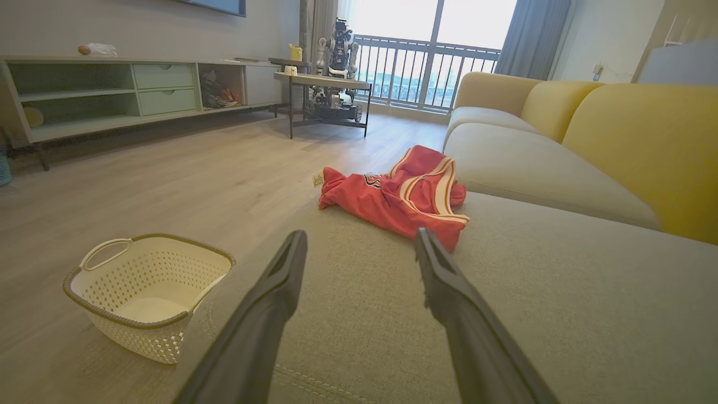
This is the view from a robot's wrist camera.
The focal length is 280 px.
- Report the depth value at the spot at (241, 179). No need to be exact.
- about 1.4 meters
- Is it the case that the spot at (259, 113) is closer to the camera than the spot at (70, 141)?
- no
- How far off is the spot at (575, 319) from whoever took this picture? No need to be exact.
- about 0.3 meters
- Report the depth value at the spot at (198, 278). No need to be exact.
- about 0.7 meters
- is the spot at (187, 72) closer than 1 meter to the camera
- no
